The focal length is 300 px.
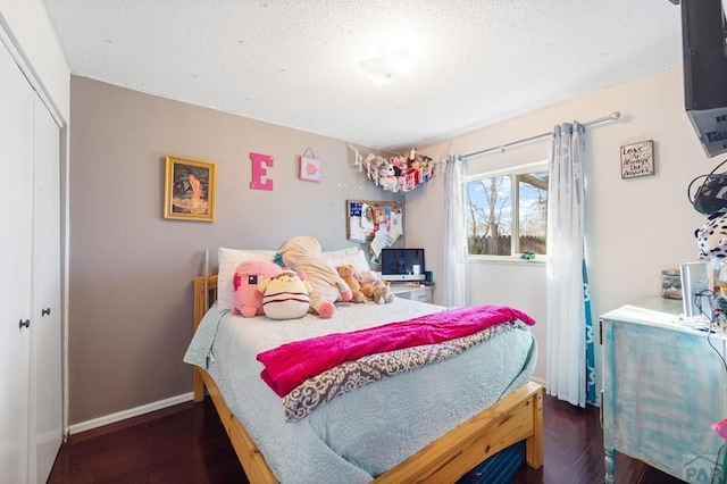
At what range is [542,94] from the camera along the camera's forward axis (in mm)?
2297

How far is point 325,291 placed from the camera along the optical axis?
2.12 m

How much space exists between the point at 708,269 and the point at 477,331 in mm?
1053

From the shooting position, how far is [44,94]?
4.86 ft

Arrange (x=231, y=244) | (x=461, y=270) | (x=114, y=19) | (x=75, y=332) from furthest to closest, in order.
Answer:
(x=461, y=270) > (x=231, y=244) > (x=75, y=332) > (x=114, y=19)

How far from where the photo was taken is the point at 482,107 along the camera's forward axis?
2.51 m

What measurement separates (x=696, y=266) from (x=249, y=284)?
2403mm

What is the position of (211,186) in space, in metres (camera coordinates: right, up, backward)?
(-1.21, 0.44, -2.41)

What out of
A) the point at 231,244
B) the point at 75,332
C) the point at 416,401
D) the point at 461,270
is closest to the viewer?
the point at 416,401

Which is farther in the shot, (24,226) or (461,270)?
(461,270)

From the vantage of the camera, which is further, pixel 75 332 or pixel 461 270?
pixel 461 270

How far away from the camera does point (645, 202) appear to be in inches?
80.2

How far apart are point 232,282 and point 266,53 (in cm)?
145

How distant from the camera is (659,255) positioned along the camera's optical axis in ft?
6.48

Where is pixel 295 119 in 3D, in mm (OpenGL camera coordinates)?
(-607, 1097, -2719)

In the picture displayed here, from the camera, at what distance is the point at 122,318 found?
2.10 metres

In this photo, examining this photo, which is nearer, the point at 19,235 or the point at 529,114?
the point at 19,235

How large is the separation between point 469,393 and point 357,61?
75.7 inches

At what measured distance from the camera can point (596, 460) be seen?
64.9 inches

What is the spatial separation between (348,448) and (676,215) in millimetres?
2391

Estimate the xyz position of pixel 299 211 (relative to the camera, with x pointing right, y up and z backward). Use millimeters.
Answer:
(-618, 290, -2916)

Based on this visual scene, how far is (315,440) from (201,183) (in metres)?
2.14

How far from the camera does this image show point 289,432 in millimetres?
935
